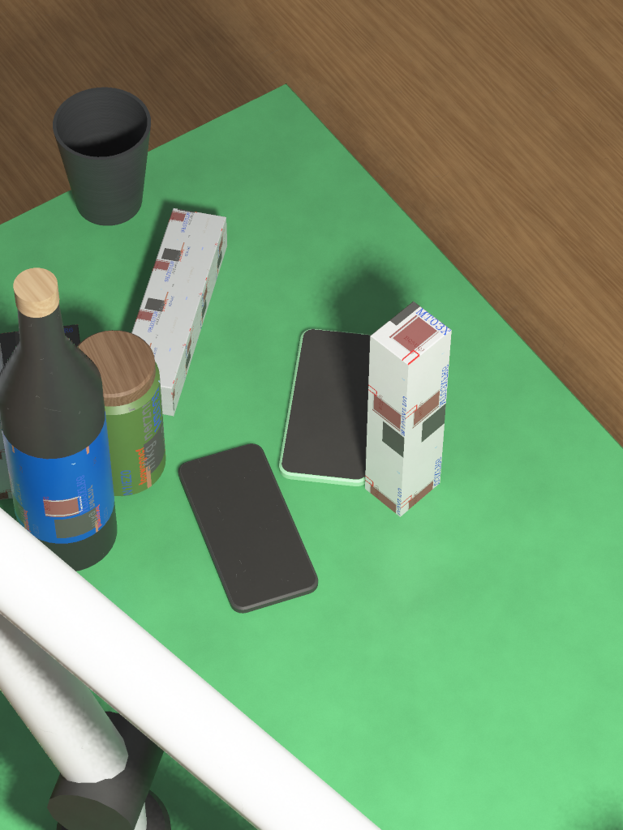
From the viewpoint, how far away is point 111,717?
1731 mm

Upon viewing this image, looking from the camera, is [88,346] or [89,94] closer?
[88,346]

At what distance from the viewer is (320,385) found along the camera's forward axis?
6.762 ft

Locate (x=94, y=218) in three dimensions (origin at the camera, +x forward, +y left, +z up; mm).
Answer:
(2164, 182, 165)

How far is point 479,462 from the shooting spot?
6.650 feet

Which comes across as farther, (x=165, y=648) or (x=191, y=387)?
(x=191, y=387)

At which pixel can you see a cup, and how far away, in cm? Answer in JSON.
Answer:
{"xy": [104, 152], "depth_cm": 218.0}

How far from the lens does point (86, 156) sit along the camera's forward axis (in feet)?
6.849

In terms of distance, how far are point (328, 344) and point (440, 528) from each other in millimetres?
194

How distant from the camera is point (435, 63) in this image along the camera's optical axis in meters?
3.546

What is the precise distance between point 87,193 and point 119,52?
4.794 feet

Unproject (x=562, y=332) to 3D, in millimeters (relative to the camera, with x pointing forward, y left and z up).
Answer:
(3268, -319, 105)

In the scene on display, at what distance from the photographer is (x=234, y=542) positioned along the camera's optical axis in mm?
1972

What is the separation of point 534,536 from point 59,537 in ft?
1.198

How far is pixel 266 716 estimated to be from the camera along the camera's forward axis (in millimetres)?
1891

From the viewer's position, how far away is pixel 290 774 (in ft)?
4.974

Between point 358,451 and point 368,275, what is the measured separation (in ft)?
0.613

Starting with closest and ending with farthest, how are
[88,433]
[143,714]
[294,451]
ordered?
[143,714] < [88,433] < [294,451]
